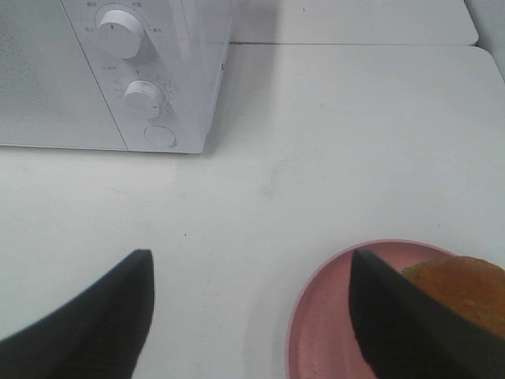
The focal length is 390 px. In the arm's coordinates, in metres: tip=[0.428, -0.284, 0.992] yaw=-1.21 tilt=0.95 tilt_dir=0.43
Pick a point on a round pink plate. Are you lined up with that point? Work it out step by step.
Round pink plate: at (323, 327)
Spot straight below the gripper: (276, 378)
Offset right in the image ≈ 0.044 m
Offset up in the image ≈ 0.040 m
Image right, in the arm's axes = (cos(yaw), sin(yaw)) = (cos(-1.21), sin(-1.21)) = (0.353, -0.936)
Image up, in the arm's axes = (-sin(yaw), cos(yaw)) = (0.936, 0.353)
Move = offset right × image right + offset up × image up = 0.044 × (0.353, -0.936) + 0.040 × (0.936, 0.353) = (0.053, -0.027) m
Goal = tip + move = (0.428, -0.284) + (0.053, -0.027) = (0.481, -0.311) m
Distance to move = √(0.053² + (-0.027)²) = 0.059 m
Lined up (within 0.02 m)? 0.059 ≥ 0.02, so no
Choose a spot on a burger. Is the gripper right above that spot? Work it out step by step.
Burger: at (465, 291)
Spot straight below the gripper: (276, 378)
Offset right in the image ≈ 0.130 m
Offset up in the image ≈ 0.039 m
Image right, in the arm's axes = (cos(yaw), sin(yaw)) = (cos(-1.21), sin(-1.21)) = (0.353, -0.936)
Image up, in the arm's axes = (-sin(yaw), cos(yaw)) = (0.936, 0.353)
Move = offset right × image right + offset up × image up = 0.130 × (0.353, -0.936) + 0.039 × (0.936, 0.353) = (0.082, -0.108) m
Goal = tip + move = (0.428, -0.284) + (0.082, -0.108) = (0.510, -0.392) m
Distance to move = √(0.082² + (-0.108)²) = 0.136 m
Lined up (within 0.02 m)? 0.136 ≥ 0.02, so no
